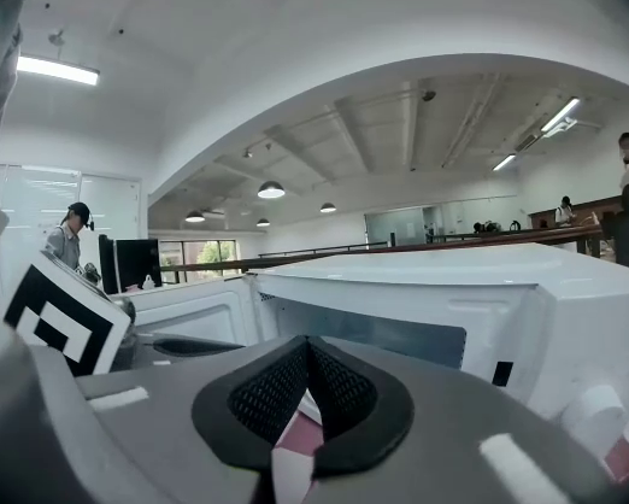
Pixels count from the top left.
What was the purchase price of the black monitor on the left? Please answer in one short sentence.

The monitor's purchase price cannot be determined from the photo.

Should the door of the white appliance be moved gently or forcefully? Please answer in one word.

Gently

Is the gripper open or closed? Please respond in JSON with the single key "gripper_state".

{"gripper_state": "open"}

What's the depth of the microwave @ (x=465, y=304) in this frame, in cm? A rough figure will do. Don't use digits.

ten centimetres

